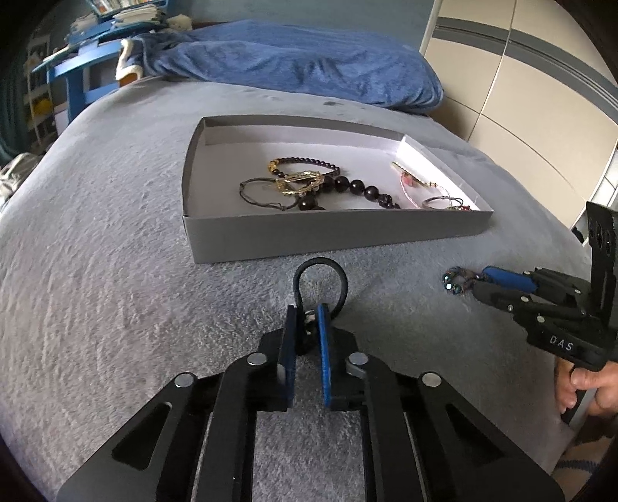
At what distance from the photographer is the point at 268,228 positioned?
0.124m

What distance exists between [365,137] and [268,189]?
0.624ft

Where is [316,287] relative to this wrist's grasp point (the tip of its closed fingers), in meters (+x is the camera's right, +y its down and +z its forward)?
(0.005, -0.016, 0.007)

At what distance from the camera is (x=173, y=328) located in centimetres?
10.2

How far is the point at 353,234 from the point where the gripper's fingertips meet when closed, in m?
0.060

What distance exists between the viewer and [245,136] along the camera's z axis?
9.80 inches

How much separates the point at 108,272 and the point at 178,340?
70 millimetres

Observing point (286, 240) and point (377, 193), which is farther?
point (377, 193)

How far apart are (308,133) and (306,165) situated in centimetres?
6.7

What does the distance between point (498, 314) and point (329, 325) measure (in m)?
0.157

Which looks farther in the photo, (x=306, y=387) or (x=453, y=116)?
(x=453, y=116)

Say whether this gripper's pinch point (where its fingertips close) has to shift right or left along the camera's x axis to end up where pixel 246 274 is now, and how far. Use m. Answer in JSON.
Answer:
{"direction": "left", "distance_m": 0.036}

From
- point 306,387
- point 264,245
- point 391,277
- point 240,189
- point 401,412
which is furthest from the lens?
point 240,189

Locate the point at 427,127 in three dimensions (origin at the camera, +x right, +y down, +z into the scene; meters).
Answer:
(0.439, -0.476, 0.711)

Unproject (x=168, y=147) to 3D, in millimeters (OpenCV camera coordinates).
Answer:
(-167, -129, 228)

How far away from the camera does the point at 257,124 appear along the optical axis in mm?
246

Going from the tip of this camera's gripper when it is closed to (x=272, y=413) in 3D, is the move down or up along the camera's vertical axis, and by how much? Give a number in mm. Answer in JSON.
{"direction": "down", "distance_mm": 33}

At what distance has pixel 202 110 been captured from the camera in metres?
0.353

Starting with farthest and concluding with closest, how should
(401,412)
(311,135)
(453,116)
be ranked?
(453,116) > (311,135) > (401,412)

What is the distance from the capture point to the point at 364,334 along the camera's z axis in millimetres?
121

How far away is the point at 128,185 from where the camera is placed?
0.548 feet

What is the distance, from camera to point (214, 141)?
23.9 centimetres

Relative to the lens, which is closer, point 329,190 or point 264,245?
point 264,245

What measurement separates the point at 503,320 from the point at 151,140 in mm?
436

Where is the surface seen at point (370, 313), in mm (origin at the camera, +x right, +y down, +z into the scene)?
(35, 34, 131)

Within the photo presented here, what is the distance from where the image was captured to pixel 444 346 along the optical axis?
0.122 meters

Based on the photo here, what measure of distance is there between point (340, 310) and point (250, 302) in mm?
48
